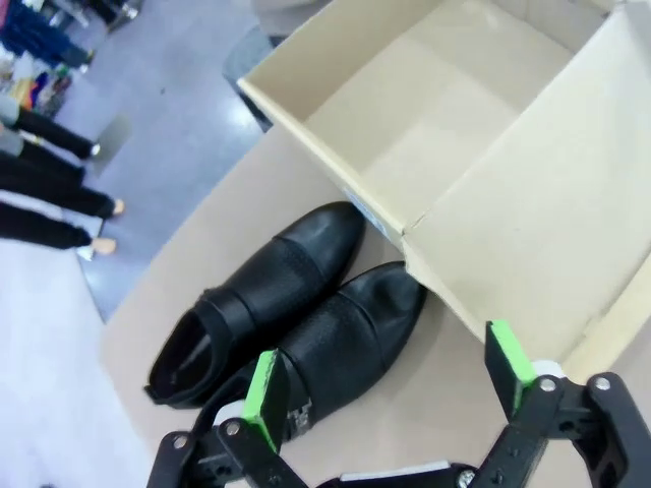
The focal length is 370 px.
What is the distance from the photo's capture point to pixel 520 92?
0.349m

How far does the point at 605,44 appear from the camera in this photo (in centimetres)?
22.1

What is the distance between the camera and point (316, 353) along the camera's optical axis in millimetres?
308

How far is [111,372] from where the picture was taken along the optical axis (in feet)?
1.491

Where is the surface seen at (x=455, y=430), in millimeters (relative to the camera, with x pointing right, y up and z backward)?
(122, -175, -317)

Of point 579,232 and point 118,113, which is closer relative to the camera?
point 579,232

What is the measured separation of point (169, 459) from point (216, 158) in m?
1.679

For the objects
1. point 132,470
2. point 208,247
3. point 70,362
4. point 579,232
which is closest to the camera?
point 579,232

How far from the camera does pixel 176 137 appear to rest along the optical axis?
5.698 ft

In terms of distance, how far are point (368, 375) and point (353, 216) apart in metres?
0.153

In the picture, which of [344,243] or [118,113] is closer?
[344,243]

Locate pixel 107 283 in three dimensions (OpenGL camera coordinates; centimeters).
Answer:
(-119.7, -17.5, -173.7)

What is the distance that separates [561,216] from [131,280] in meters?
1.856

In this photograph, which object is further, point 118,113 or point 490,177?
point 118,113

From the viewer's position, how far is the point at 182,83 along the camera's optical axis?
5.948ft

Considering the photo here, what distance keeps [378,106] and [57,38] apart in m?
2.997

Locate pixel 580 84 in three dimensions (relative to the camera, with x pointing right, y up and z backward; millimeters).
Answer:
(202, 134, -228)

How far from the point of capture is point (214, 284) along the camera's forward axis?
42.2 centimetres

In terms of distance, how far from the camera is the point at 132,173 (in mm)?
1814

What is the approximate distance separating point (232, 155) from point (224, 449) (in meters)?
1.628

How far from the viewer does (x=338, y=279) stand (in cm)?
35.8

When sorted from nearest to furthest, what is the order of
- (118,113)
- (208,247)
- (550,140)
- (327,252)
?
(550,140) → (327,252) → (208,247) → (118,113)

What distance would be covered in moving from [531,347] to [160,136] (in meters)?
1.983
